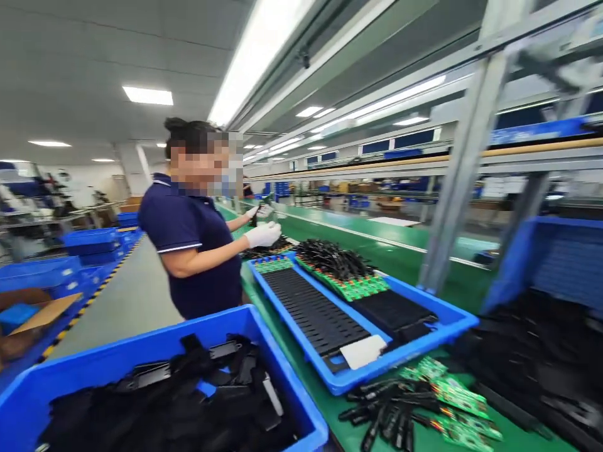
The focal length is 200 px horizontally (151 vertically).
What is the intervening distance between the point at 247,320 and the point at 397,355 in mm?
372

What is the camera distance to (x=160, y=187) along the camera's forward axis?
0.48 meters

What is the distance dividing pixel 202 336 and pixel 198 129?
0.76 meters

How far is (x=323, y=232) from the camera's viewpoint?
1512 mm

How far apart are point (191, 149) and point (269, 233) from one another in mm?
386

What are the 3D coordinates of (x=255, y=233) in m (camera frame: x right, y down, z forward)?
(-0.137, 0.028, 0.567)

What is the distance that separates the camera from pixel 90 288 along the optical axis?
1667 millimetres

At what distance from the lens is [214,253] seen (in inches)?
20.35

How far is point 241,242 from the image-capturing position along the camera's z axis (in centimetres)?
54.9

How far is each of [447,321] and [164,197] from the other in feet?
2.60

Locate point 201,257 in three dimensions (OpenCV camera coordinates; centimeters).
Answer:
(-26.6, 11.2, 49.4)

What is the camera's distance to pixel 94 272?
1874 millimetres

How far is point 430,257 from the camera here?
539 mm

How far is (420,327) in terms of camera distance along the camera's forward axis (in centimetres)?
48.2

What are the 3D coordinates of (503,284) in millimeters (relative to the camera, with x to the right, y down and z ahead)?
(445, 174, 506)

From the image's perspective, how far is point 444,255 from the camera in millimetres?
517
